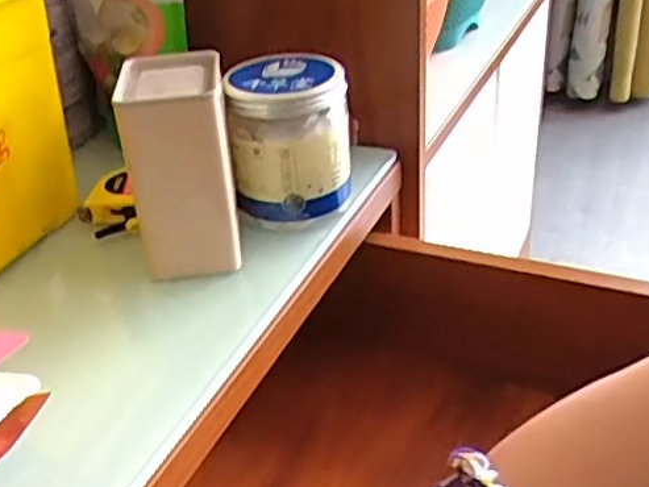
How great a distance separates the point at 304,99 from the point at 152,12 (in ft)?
0.615

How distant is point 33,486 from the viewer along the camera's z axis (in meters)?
0.372

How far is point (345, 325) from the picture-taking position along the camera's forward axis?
2.206 feet

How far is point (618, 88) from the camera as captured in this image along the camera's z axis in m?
1.615

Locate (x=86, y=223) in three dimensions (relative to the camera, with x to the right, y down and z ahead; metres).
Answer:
(-0.175, -0.015, 0.565)

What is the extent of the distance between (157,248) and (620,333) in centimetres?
34.1

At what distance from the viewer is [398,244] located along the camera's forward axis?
62.0 centimetres

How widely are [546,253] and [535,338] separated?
86.8cm

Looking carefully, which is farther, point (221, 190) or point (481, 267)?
point (481, 267)

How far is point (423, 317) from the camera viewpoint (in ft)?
2.115

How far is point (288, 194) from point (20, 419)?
0.763 ft

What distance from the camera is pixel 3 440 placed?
1.168 ft

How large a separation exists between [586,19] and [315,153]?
1.114 meters

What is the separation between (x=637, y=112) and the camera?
1.592m

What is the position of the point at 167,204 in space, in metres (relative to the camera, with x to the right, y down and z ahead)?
(-0.096, -0.024, 0.472)

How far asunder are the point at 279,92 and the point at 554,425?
304mm

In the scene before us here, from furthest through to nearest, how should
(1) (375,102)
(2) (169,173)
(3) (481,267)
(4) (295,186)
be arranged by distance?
(1) (375,102), (3) (481,267), (4) (295,186), (2) (169,173)

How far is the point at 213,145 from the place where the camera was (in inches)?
17.83

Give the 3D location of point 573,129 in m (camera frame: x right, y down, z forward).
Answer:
(0.558, -0.255, 1.773)

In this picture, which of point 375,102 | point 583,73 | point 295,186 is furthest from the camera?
point 583,73

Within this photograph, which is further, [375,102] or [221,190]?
[375,102]

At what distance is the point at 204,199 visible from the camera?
470 mm

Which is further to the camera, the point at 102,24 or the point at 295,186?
the point at 102,24
